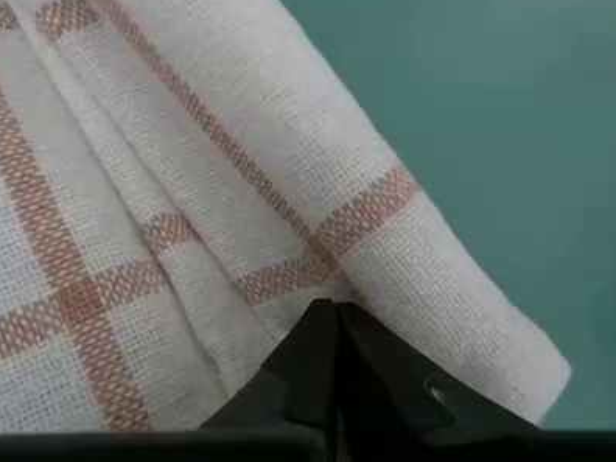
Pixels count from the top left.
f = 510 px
Quick one: depth of pixel (196, 101) (mm)?
=> 112 mm.
Of pixel (182, 192) and pixel (478, 417), is the latter farther from the camera? True or false?
=> False.
Guess how far pixel (400, 276) is from the lens. (Unit: mm)
=> 104 mm.
Estimate the camera's range to pixel (176, 190). (Unit: mm)
=> 118 mm.
Check whether the distance from the camera to pixel (25, 366) exceeds 52 mm. True or false?
=> True.
